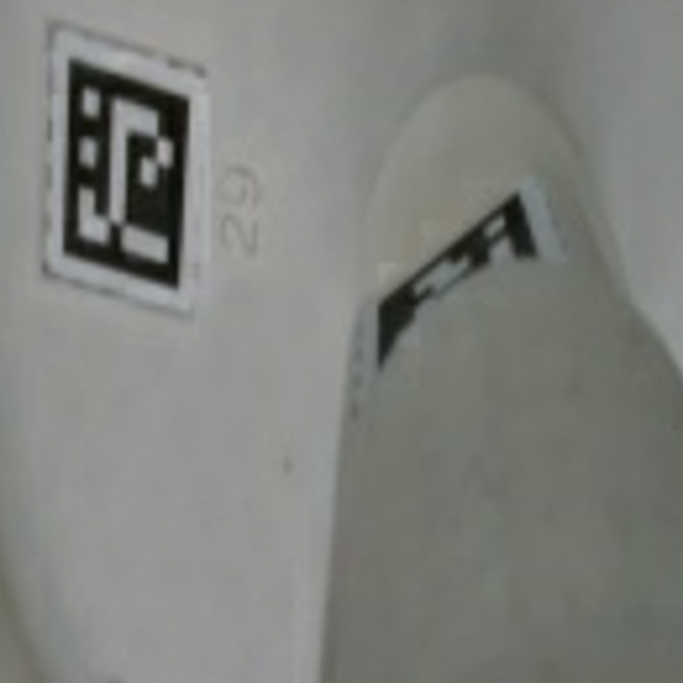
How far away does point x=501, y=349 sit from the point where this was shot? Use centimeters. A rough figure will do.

It's about 7cm away.

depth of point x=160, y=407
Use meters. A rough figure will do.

0.16m from the camera.

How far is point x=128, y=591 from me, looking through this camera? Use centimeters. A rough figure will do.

Around 16cm.

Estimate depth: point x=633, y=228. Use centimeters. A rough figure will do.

Estimated at 14cm.

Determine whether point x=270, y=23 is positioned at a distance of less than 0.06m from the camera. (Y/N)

N

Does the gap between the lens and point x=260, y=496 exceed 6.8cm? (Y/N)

Y

